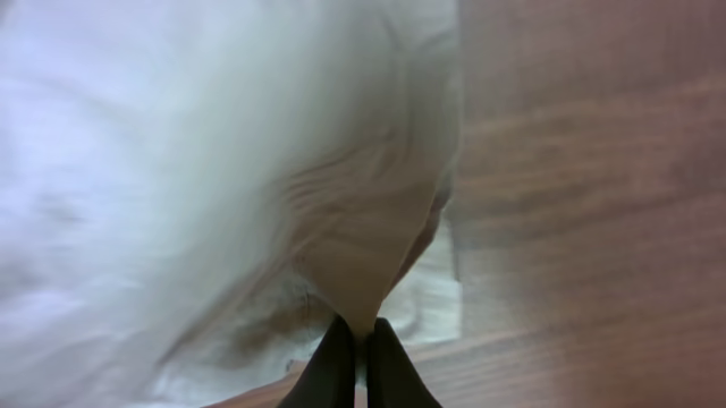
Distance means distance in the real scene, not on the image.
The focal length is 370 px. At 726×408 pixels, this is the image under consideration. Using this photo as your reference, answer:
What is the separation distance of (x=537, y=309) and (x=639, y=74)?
0.569ft

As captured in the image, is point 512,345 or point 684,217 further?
point 512,345

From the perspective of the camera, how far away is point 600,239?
0.257 metres

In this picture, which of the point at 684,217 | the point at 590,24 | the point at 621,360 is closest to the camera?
the point at 590,24

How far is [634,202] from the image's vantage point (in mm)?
246

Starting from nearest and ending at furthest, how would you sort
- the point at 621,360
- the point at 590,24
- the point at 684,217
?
the point at 590,24 < the point at 684,217 < the point at 621,360

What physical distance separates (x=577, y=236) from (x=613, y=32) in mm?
132

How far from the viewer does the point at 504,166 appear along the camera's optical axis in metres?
0.248

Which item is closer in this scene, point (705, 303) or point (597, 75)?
point (597, 75)

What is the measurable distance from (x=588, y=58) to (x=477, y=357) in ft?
0.753

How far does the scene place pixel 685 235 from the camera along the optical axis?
0.250 m

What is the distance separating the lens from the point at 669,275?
260 millimetres

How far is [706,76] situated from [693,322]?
0.176 m

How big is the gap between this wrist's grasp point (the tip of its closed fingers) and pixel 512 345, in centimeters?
24.1

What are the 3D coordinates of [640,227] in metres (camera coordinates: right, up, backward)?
(0.193, -0.017, -0.251)

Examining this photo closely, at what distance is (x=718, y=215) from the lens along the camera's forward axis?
9.61 inches

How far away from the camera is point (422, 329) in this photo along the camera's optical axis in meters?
0.290

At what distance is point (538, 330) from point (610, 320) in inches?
2.08

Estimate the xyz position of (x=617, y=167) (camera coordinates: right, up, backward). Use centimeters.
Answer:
(17.0, 2.3, -24.1)

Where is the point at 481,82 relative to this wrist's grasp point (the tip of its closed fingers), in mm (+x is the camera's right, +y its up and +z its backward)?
(78, 112, -139)

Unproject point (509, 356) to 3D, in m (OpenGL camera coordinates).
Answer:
(0.120, -0.123, -0.292)

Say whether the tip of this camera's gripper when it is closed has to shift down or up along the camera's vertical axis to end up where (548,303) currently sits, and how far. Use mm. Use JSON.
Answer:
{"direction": "down", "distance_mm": 41}

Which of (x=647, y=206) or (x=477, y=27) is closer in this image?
(x=477, y=27)

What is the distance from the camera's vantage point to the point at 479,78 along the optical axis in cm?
23.3

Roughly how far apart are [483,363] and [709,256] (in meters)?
0.175

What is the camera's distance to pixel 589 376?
29.1 cm
